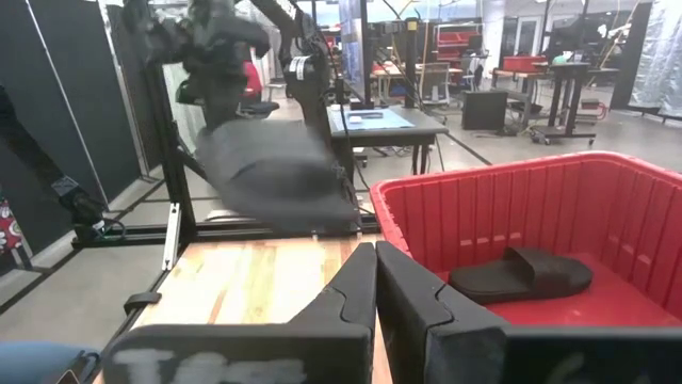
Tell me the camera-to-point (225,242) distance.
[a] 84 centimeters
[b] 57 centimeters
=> a
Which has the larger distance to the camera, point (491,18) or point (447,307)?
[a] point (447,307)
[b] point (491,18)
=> b
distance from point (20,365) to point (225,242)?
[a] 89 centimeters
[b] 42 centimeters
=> b
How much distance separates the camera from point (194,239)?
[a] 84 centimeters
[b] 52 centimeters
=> a
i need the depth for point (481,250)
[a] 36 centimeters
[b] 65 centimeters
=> b
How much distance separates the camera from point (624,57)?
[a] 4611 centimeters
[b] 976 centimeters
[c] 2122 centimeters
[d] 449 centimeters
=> d
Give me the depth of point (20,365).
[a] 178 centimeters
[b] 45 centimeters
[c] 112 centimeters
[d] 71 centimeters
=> b
